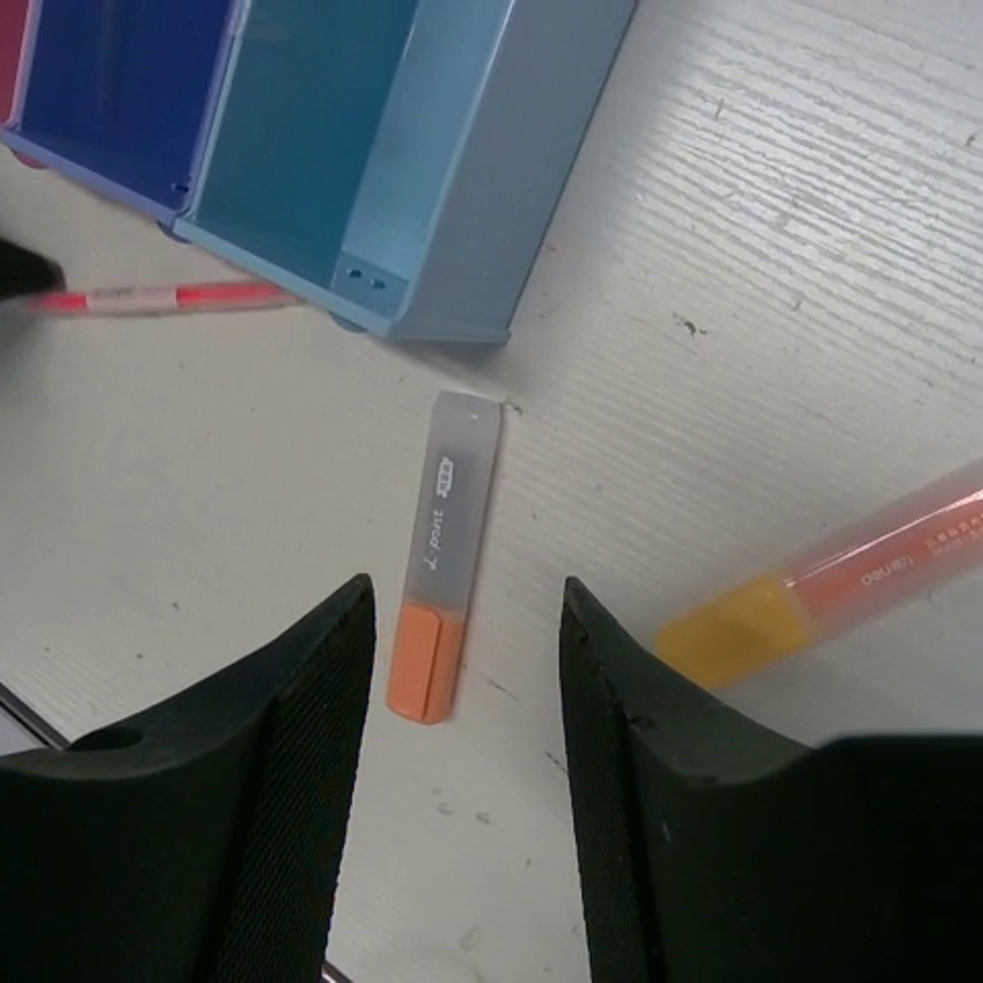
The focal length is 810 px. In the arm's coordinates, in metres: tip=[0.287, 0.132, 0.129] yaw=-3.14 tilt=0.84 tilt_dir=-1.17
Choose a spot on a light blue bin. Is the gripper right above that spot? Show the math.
Light blue bin: pixel (398, 138)
Going straight down, the gripper lands at: (627, 514)
Error right in the image ≈ -0.079 m
Error up in the image ≈ 0.121 m
Image right, in the arm's axes = (cos(yaw), sin(yaw)) = (cos(-3.14), sin(-3.14)) = (-1.000, -0.002)
Image up, in the arm's axes = (-sin(yaw), cos(yaw)) = (0.002, -1.000)
Move = error right × image right + error up × image up = -0.079 × (-1.000, -0.002) + 0.121 × (0.002, -1.000) = (0.079, -0.121) m
New position = tip + move = (0.287, 0.132) + (0.079, -0.121) = (0.366, 0.011) m
Length of the move = √(0.079² + (-0.121)²) = 0.145 m
Lined up (within 0.02 m)? 0.145 ≥ 0.02, so no
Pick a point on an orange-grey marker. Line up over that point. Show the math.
Orange-grey marker: pixel (465, 420)
Going straight down, the gripper lands at: (627, 514)
Error right in the image ≈ -0.053 m
Error up in the image ≈ 0.028 m
Image right, in the arm's axes = (cos(yaw), sin(yaw)) = (cos(-3.14), sin(-3.14)) = (-1.000, -0.002)
Image up, in the arm's axes = (-sin(yaw), cos(yaw)) = (0.002, -1.000)
Move = error right × image right + error up × image up = -0.053 × (-1.000, -0.002) + 0.028 × (0.002, -1.000) = (0.053, -0.028) m
New position = tip + move = (0.287, 0.132) + (0.053, -0.028) = (0.340, 0.104) m
Length of the move = √(0.053² + (-0.028)²) = 0.060 m
Lined up already (within 0.02 m)? 0.060 ≥ 0.02, so no
